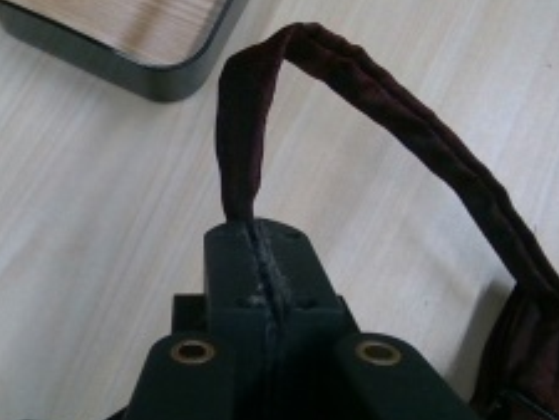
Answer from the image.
**Question:** What is the Euclidean distance between the spot at (557,354) and the spot at pixel (346,403) in cm? Just the number.
**Answer:** 17.0

**Question:** What depth does the camera see the spot at (557,354) at in cm? Just the number.
**Answer:** 21.1

**Question:** How far from the camera would you say the spot at pixel (552,219) is in cm? Just the number.
**Answer:** 23.1

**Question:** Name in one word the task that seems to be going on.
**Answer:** Grasping

**Question:** What is the true 3D distance from the spot at pixel (455,68) to the spot at pixel (108,388) in cm? Just the number.
**Answer:** 19.1

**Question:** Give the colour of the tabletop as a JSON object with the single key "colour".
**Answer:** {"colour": "beige"}

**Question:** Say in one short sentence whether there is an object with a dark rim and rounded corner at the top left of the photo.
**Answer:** Yes, an object with a dark rim and a rounded corner is at the top left.

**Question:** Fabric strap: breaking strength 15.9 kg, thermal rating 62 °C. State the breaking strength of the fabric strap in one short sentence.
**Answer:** The fabric strap's breaking strength is 15.9 kg.

